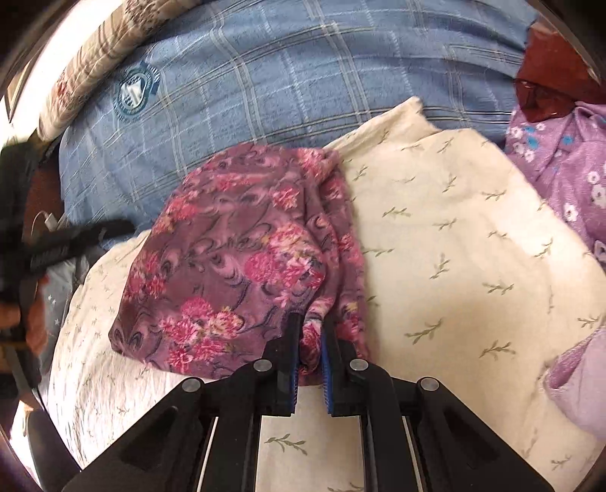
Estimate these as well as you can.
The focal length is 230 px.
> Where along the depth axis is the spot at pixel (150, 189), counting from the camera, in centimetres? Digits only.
36.9
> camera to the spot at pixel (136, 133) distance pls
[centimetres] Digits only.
32.1
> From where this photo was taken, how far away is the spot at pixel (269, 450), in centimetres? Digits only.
10.3
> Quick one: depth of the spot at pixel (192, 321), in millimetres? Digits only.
132
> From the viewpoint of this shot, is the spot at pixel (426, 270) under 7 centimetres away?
no
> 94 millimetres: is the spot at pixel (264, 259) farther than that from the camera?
yes
